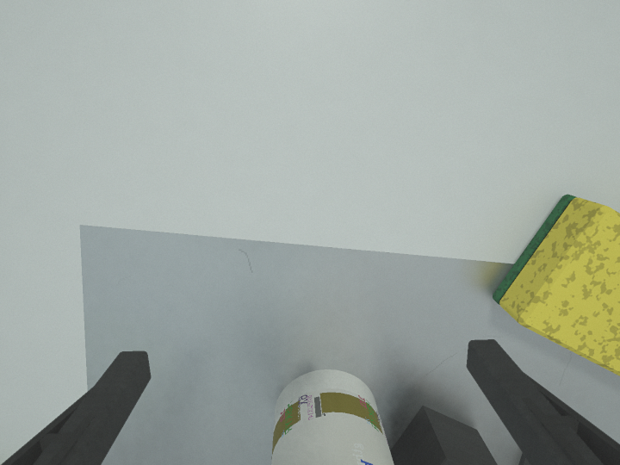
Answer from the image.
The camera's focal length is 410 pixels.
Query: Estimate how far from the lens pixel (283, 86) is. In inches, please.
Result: Somewhere near 6.7 inches.
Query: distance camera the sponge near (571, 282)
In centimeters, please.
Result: About 17.0 centimeters from the camera.
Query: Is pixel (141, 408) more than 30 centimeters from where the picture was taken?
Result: no
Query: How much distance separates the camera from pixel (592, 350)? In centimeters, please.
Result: Pixel (592, 350) sits about 18.0 centimeters away.
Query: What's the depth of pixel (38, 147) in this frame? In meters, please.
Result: About 0.172 meters.
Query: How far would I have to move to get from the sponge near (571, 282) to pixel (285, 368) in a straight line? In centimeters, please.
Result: 13.4 centimeters
